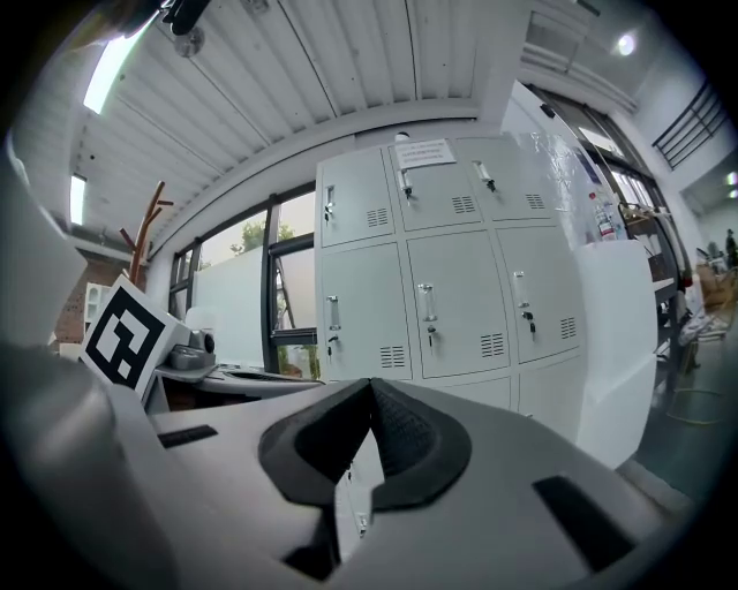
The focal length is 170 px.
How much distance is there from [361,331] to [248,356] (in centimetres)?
165.3

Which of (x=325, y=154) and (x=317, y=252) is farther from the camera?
(x=325, y=154)

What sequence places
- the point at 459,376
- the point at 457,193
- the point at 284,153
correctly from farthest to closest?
the point at 284,153
the point at 457,193
the point at 459,376

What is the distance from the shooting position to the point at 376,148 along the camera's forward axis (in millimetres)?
605

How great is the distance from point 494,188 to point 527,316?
42.4cm

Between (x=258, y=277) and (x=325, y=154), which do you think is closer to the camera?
(x=325, y=154)

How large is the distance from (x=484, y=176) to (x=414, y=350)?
0.656 m

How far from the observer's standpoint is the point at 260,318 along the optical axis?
1.507 m

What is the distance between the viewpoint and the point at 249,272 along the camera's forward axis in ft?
5.350

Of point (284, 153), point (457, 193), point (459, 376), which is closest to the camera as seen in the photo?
point (459, 376)

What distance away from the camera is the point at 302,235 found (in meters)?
1.435

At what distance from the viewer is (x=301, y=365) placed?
143.2cm

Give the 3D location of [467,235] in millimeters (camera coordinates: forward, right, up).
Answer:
(485, 296, 186)

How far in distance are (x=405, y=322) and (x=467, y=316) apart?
0.180 metres

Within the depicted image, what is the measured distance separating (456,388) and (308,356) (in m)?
1.290

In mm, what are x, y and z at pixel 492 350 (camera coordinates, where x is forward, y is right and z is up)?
(427, 345, -159)

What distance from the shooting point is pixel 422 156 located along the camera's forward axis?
55.4 centimetres

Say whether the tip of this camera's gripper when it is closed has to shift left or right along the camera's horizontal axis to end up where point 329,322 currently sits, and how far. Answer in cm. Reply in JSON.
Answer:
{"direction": "left", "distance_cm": 13.1}

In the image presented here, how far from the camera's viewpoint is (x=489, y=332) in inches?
17.19

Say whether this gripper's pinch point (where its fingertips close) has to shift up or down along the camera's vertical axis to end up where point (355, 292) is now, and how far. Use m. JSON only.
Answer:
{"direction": "up", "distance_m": 0.063}

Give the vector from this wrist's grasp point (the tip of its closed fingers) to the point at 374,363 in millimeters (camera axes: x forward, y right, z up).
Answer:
(390, 13, -150)

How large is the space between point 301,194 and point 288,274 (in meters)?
0.858

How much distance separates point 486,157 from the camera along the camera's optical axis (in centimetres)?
50.0

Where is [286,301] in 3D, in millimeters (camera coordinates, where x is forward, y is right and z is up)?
(1556, -815, -56)

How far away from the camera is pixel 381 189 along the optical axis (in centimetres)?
57.0

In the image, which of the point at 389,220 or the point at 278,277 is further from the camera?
the point at 278,277

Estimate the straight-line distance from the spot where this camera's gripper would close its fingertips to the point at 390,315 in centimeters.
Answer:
40.4
